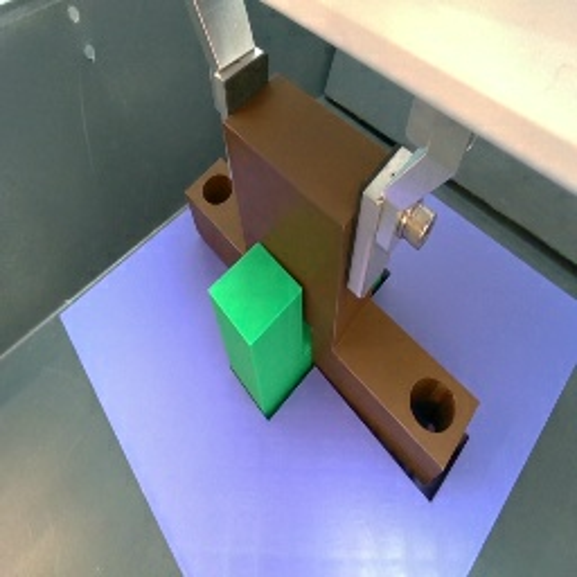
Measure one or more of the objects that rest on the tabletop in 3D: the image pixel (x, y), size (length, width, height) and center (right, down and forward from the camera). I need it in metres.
- green rectangular block: [264, 332], [0.033, 0.032, 0.054], [-0.012, 0.018, 0.172] m

